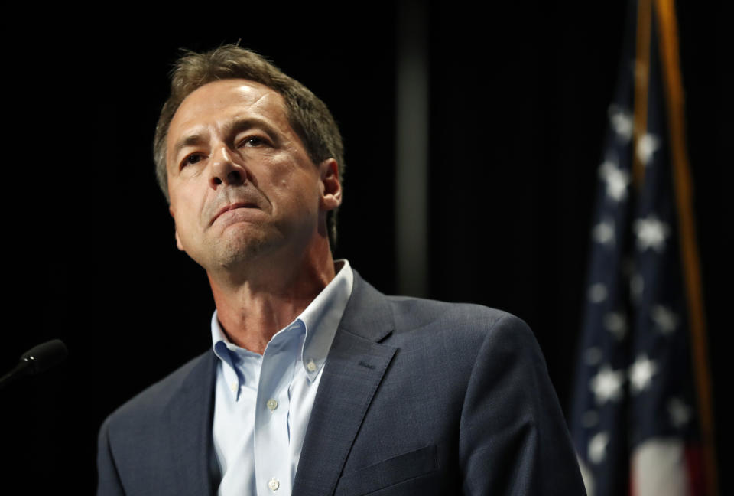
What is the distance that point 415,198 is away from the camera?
7387 millimetres

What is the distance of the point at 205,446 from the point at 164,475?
0.12 m

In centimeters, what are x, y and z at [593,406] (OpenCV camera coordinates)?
(87, 61, 591)

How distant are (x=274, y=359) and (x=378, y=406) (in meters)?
0.38

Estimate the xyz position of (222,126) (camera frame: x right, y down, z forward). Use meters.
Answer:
(-0.33, -0.28, 3.51)

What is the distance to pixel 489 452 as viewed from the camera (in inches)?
110

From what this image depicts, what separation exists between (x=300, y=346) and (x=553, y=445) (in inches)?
27.8

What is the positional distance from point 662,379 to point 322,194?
6.98 feet

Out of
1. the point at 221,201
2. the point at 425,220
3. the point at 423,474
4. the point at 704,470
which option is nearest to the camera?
the point at 423,474

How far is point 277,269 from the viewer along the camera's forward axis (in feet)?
11.3

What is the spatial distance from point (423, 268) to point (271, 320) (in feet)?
12.6

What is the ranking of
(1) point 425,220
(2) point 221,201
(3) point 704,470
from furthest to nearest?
1. (1) point 425,220
2. (3) point 704,470
3. (2) point 221,201

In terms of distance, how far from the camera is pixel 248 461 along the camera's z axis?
321 cm

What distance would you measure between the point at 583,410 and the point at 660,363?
0.48 meters

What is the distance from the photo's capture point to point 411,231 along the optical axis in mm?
7367

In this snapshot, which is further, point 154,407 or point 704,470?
point 704,470

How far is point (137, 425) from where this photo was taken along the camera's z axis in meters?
3.71

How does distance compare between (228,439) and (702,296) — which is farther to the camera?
(702,296)

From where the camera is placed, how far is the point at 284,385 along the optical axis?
10.8 ft

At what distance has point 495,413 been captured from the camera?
286cm

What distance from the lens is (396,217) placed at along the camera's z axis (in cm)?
731

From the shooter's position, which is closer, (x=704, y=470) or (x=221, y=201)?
(x=221, y=201)

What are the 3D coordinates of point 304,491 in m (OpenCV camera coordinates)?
(-0.12, 0.46, 2.88)
